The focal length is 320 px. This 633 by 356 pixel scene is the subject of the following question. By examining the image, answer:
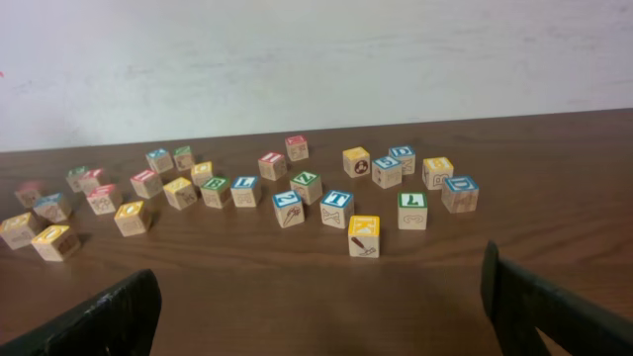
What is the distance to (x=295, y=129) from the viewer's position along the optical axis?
0.629m

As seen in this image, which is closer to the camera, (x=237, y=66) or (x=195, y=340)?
(x=195, y=340)

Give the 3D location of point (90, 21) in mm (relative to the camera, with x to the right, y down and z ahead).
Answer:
(-392, -274, 559)

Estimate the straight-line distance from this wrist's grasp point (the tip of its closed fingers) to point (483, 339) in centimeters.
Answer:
21.4

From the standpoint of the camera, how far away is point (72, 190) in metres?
0.527

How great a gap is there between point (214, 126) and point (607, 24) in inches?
26.70

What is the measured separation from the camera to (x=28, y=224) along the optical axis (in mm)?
405

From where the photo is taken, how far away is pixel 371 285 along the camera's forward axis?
297 millimetres

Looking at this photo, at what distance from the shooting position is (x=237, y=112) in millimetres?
622

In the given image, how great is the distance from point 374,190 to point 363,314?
0.186 metres

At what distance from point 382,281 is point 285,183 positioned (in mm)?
217

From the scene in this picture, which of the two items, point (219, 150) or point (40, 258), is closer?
point (40, 258)

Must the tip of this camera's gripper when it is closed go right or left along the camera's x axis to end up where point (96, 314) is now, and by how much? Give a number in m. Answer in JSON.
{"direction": "left", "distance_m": 0.047}

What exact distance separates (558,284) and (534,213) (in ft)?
0.326

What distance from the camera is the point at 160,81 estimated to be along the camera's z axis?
604mm

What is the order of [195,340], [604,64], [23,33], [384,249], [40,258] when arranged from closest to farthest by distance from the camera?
1. [195,340]
2. [384,249]
3. [40,258]
4. [604,64]
5. [23,33]

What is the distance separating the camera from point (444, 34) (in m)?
0.515

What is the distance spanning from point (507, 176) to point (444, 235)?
6.00 inches

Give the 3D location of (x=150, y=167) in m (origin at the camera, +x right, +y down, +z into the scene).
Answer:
(-0.286, -0.016, 0.563)

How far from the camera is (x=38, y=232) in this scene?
1.371ft

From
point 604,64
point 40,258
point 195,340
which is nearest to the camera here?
point 195,340

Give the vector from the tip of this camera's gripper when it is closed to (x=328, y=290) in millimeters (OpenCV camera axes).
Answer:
(15, 71, 202)

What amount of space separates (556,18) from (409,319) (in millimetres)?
516

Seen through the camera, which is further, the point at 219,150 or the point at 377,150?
the point at 219,150

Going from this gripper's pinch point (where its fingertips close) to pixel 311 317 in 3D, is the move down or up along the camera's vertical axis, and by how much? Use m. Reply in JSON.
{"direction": "down", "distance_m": 0.087}

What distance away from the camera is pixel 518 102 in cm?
55.8

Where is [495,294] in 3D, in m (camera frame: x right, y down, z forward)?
(0.051, 0.033, 0.089)
